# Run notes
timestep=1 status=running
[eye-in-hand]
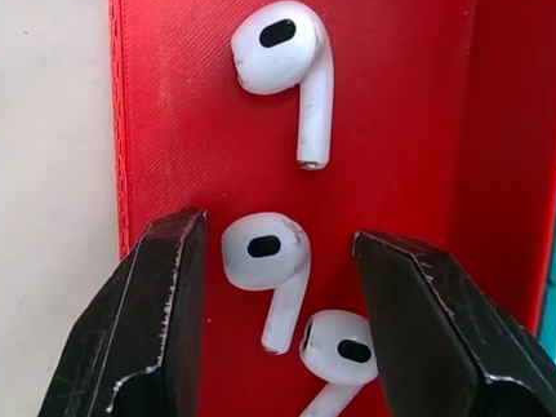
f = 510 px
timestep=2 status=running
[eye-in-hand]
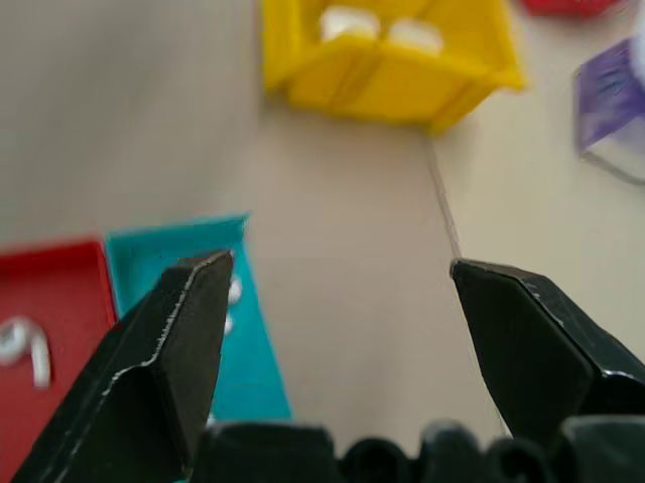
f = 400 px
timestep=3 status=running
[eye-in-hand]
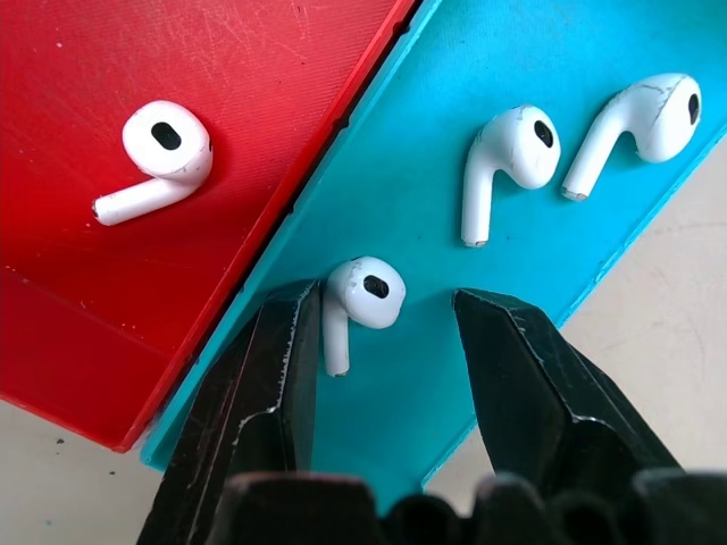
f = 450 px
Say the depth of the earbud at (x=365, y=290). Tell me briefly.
0.095 meters from the camera.
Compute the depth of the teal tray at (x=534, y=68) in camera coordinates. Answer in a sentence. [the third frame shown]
It's about 0.096 meters away.
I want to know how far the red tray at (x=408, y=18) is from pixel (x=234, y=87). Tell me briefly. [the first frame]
Roughly 0.040 meters in a straight line.
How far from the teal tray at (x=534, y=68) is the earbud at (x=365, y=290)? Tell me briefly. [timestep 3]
~0.060 meters
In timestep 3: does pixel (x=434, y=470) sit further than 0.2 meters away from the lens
no
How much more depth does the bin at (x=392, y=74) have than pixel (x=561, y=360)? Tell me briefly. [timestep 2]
Looks like 0.184 meters.
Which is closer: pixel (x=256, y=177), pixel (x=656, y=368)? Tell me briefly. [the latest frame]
Pixel (x=256, y=177), by the look of it.
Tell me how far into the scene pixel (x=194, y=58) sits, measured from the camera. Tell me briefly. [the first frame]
Maybe 0.105 meters.
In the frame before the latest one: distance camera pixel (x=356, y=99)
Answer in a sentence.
That's 0.271 meters.
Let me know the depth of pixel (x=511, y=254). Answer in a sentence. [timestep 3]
It's about 0.107 meters away.
